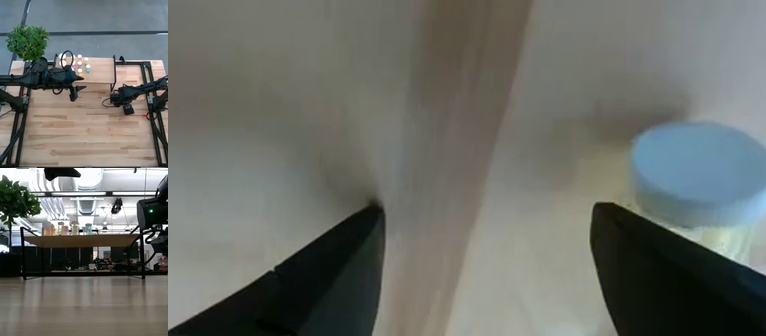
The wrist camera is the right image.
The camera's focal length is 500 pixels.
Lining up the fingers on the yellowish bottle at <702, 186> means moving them 4 centimetres to the right and 2 centimetres up.
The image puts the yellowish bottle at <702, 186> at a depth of 9 centimetres.
